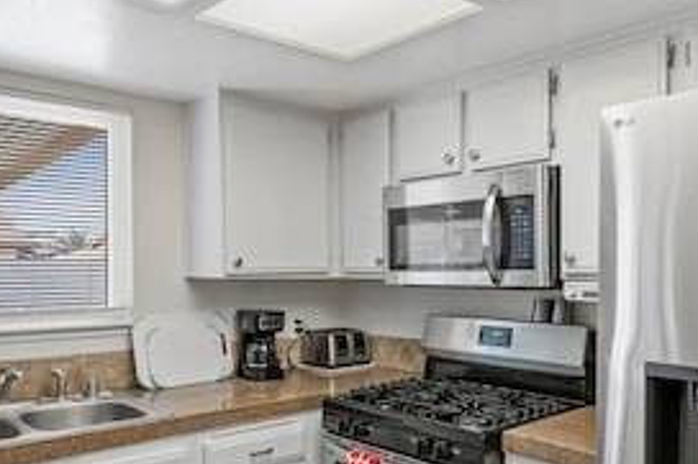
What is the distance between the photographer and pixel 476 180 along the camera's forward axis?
2.56 m

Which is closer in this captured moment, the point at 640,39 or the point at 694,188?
the point at 694,188

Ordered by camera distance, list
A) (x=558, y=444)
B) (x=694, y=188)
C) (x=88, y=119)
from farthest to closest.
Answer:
1. (x=88, y=119)
2. (x=558, y=444)
3. (x=694, y=188)

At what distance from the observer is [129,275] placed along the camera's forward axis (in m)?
2.94

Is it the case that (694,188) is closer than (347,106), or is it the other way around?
(694,188)

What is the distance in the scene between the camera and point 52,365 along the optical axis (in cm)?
267

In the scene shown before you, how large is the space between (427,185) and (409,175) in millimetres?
193

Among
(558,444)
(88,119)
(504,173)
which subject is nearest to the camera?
(558,444)

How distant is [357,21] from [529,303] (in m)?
1.33

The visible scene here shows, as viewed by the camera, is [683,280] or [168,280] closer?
[683,280]

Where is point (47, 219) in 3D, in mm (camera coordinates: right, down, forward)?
(-1226, -46, 2779)

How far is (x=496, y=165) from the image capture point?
2561 mm

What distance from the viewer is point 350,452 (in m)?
2.43

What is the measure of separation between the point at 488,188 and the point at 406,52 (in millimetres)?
569

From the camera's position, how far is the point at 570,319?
8.44 ft

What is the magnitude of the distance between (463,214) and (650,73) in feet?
2.71

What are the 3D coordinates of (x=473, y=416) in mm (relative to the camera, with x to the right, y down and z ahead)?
(415, 615, 2201)

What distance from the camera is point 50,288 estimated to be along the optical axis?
2.76 meters

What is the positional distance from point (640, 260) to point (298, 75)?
5.33ft

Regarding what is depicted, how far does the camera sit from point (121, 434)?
2140mm

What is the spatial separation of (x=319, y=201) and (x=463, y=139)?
83cm

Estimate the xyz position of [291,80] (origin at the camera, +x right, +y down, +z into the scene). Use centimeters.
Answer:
(-23, -61, 278)

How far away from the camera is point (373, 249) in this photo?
121 inches
